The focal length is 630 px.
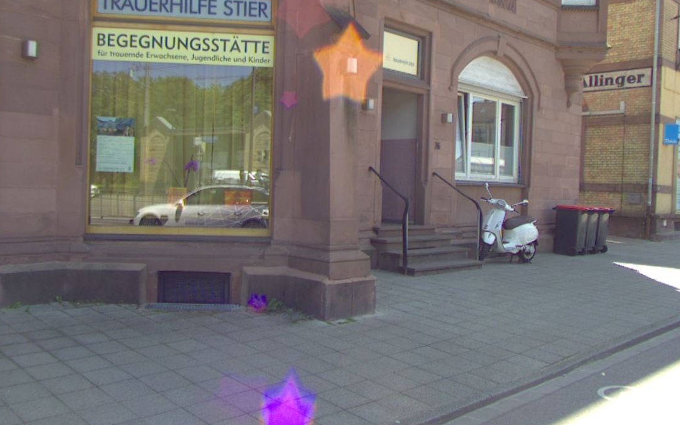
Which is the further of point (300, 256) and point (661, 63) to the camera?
point (661, 63)

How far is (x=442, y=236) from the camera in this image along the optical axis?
1101 cm

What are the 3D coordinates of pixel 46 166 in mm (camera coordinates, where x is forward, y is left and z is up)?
(6376, 3122, 471)

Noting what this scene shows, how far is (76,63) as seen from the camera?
6474mm

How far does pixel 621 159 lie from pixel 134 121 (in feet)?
59.6

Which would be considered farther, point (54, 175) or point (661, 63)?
point (661, 63)

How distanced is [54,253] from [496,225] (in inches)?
308

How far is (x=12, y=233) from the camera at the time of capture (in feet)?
20.1

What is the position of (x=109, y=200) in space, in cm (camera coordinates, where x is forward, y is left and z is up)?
(731, 278, 14)

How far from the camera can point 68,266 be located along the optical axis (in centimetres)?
636

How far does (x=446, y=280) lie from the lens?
9215 mm

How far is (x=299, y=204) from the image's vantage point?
6.98m

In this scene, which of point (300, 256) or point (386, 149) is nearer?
point (300, 256)

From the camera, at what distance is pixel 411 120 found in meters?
11.6

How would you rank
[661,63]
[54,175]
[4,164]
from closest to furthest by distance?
[4,164] < [54,175] < [661,63]

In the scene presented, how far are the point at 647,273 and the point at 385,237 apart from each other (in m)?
4.93

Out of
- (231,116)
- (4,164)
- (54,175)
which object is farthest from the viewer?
(231,116)

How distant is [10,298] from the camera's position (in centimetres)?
594

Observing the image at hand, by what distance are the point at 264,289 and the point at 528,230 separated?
6823 mm

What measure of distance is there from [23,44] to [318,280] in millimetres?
3821

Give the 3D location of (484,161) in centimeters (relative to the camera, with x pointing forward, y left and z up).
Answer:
(1339, -294, 103)

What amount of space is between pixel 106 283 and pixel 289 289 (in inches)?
76.8

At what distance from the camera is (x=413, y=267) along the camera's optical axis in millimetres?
9600
